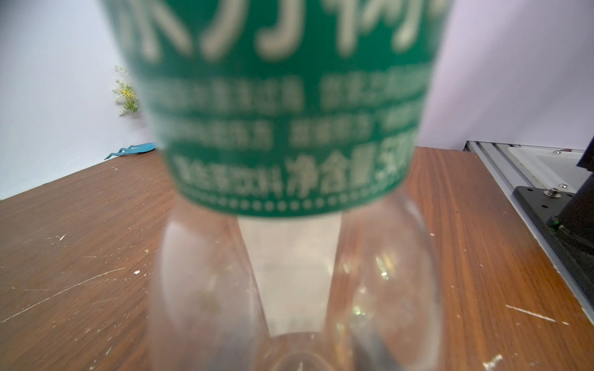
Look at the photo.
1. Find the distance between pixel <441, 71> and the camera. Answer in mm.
Maybe 413mm.
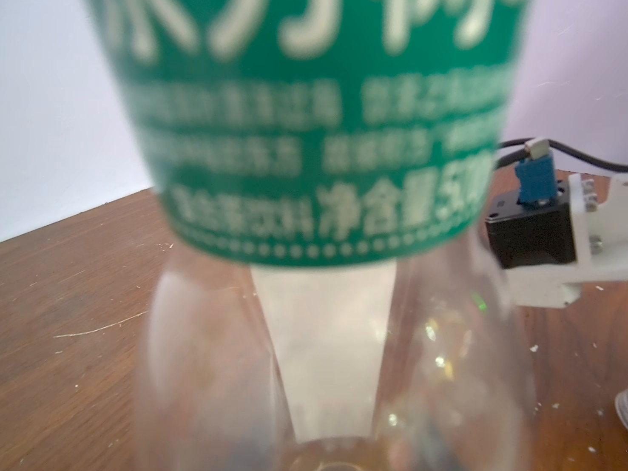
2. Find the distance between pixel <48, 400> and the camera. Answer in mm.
Maybe 191mm.
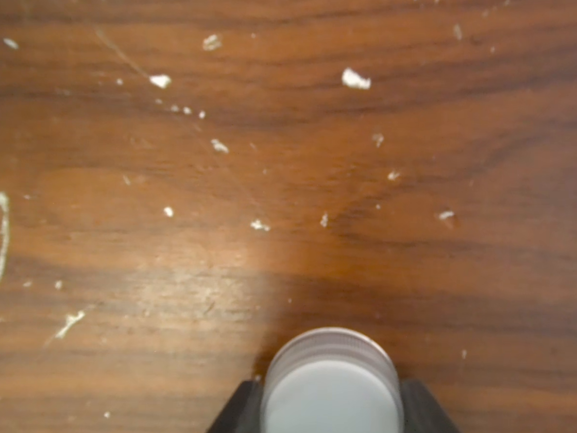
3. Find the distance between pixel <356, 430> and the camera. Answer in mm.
Maybe 82mm.
